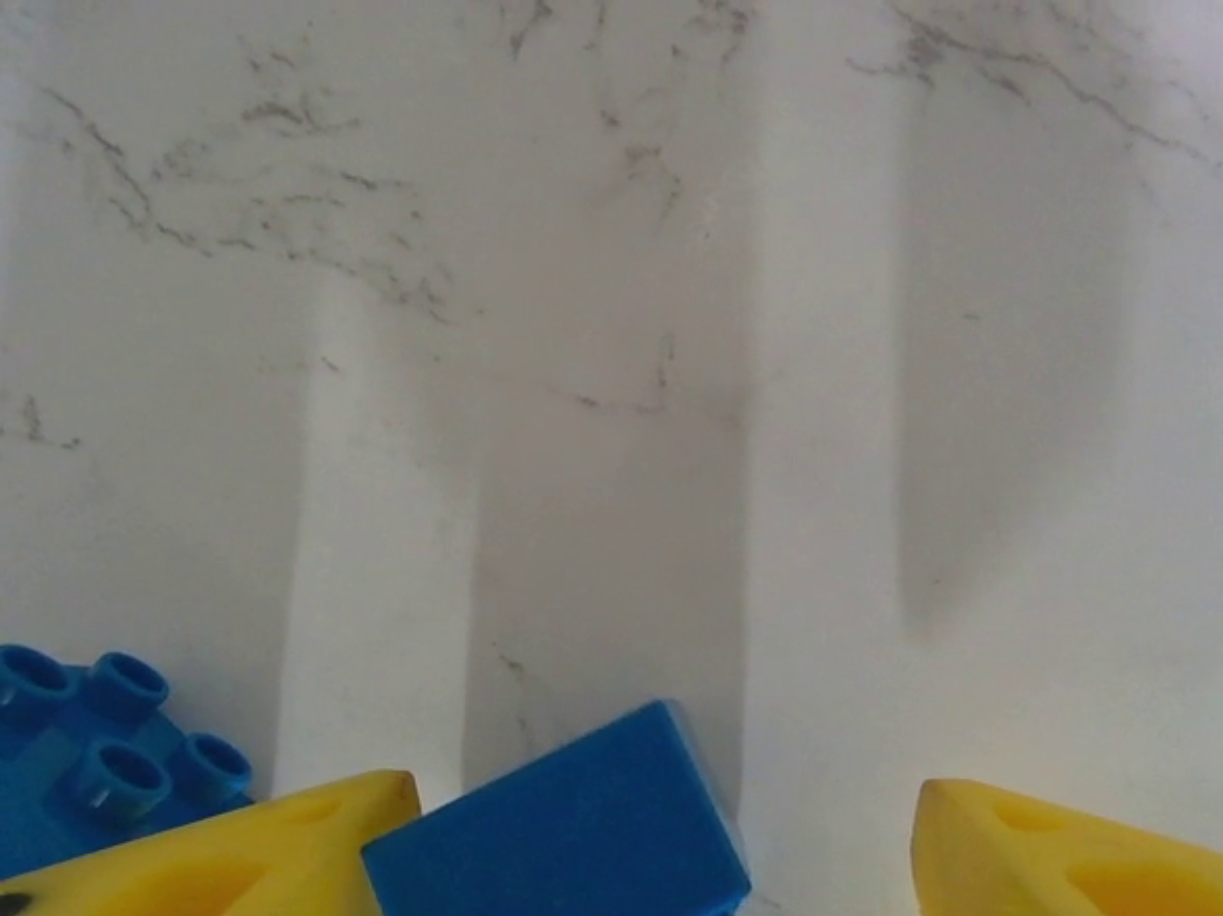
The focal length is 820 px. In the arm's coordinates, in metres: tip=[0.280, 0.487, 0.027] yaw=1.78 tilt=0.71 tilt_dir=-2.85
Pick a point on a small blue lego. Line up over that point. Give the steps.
Small blue lego: pixel (561, 840)
Spot straight below the gripper: (669, 818)
Offset right in the image ≈ -0.008 m
Offset up in the image ≈ 0.000 m
Image right, in the arm's axes = (cos(yaw), sin(yaw)) = (cos(1.78), sin(1.78)) = (-0.208, 0.978)
Image up, in the arm's axes = (-sin(yaw), cos(yaw)) = (-0.978, -0.208)
Move = offset right × image right + offset up × image up = -0.008 × (-0.208, 0.978) + 0.000 × (-0.978, -0.208) = (0.002, -0.008) m
Target = tip + move = (0.280, 0.487) + (0.002, -0.008) = (0.282, 0.479) m
Length of the move = √(0.002² + (-0.008)²) = 0.008 m
Lined up before the move (within 0.02 m)? 0.008 < 0.02, so yes
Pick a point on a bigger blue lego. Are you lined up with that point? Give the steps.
Bigger blue lego: pixel (82, 757)
Spot straight below the gripper: (669, 818)
Offset right in the image ≈ -0.059 m
Offset up in the image ≈ 0.006 m
Image right, in the arm's axes = (cos(yaw), sin(yaw)) = (cos(1.78), sin(1.78)) = (-0.208, 0.978)
Image up, in the arm's axes = (-sin(yaw), cos(yaw)) = (-0.978, -0.208)
Move = offset right × image right + offset up × image up = -0.059 × (-0.208, 0.978) + 0.006 × (-0.978, -0.208) = (0.006, -0.059) m
Target = tip + move = (0.280, 0.487) + (0.006, -0.059) = (0.286, 0.428) m
Length of the move = √(0.006² + (-0.059)²) = 0.059 m
Lined up (within 0.02 m)? 0.059 ≥ 0.02, so no
